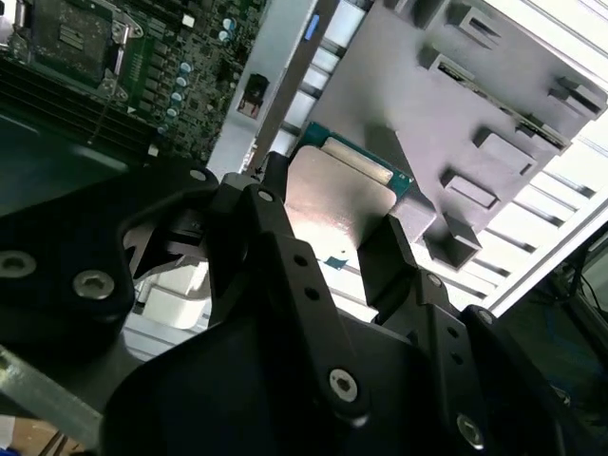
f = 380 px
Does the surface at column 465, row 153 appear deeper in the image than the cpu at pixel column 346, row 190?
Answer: Yes
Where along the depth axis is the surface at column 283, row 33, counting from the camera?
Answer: 15.7 cm
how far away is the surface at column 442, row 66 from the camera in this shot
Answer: 29.2 cm
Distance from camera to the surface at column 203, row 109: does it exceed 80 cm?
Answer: No
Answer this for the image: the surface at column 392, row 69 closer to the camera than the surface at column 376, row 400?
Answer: No
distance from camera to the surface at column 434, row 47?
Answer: 30.5 cm
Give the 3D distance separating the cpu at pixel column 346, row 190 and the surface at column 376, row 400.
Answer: 8.8 cm
